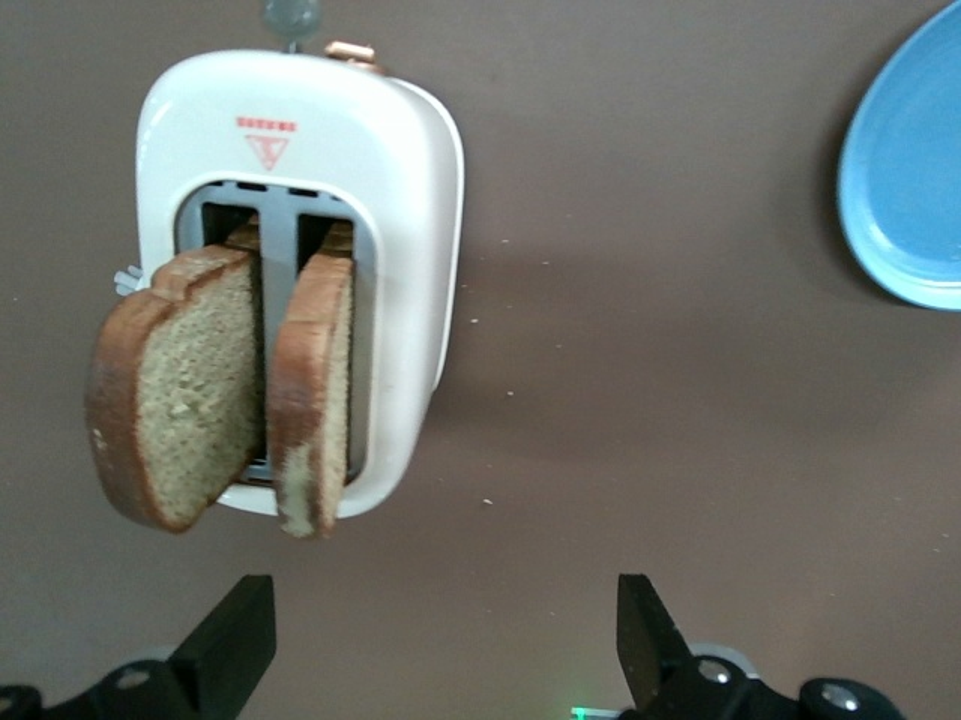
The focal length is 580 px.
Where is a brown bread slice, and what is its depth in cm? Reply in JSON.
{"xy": [174, 386], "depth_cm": 21.7}
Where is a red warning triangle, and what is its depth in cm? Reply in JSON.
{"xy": [268, 149], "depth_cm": 23.4}
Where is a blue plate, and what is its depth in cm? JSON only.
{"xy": [898, 188], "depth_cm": 37.9}
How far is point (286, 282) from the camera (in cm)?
25.9
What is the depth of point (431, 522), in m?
0.50
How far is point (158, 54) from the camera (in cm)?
36.9
